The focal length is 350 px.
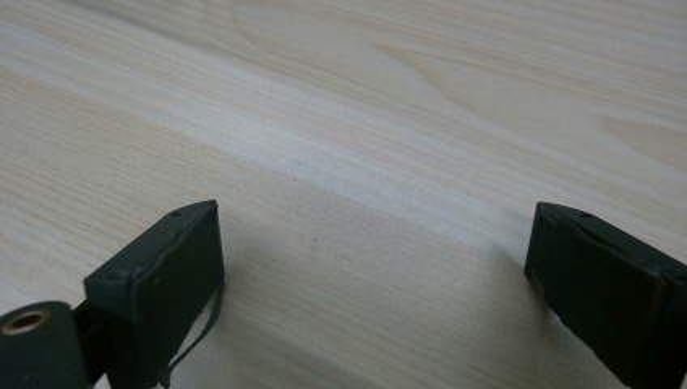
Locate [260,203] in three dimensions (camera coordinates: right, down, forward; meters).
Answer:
(-0.027, 0.003, 0.113)

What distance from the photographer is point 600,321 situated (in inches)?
2.65

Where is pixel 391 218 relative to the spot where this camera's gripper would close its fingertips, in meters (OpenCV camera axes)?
(0.006, 0.001, -0.002)

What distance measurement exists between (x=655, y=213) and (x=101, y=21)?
22.6 centimetres

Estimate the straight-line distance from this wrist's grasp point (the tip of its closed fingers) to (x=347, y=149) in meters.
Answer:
0.025

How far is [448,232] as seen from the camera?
0.108 m

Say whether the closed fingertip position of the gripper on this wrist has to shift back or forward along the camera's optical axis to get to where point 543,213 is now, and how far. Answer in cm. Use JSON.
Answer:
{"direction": "back", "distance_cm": 3.0}

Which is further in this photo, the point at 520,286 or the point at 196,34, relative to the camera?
the point at 196,34

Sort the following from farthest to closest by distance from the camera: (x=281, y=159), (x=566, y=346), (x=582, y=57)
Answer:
(x=582, y=57) → (x=281, y=159) → (x=566, y=346)

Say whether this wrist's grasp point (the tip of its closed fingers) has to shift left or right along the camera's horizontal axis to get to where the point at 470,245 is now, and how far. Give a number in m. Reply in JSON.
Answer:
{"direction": "right", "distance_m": 0.030}

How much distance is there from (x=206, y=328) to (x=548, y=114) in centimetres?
13.5

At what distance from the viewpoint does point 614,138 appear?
12.4cm

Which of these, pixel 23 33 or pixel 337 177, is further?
pixel 23 33

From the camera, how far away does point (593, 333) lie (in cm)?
6.9

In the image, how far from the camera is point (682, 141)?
123mm

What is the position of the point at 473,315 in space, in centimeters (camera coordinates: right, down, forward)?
(3.6, 3.3, 9.7)

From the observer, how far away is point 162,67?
0.463ft

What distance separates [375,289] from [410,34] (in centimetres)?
10.9

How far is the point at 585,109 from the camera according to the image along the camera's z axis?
5.13 inches

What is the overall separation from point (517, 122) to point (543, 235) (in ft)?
0.197

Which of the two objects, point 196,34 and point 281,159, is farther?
point 196,34

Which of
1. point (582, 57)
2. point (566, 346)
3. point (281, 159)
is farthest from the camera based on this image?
point (582, 57)

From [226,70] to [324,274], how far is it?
9.2 centimetres

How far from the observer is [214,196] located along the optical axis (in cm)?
11.4

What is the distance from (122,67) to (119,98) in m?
0.017

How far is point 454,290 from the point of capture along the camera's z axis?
3.94 inches

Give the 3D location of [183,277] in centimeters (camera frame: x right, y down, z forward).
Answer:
(-3.2, 1.7, 7.0)
